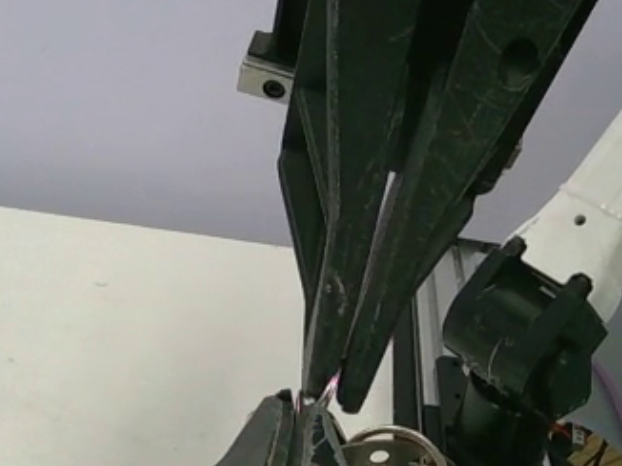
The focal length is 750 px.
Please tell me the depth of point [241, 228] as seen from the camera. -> ~78.3 centimetres
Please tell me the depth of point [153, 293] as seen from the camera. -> ~63.9 centimetres
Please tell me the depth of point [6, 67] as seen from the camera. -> ~72.5 centimetres
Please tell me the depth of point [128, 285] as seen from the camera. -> ~64.3 centimetres
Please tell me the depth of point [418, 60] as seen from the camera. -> ~15.7 centimetres
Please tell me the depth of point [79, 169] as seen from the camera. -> ~76.6 centimetres
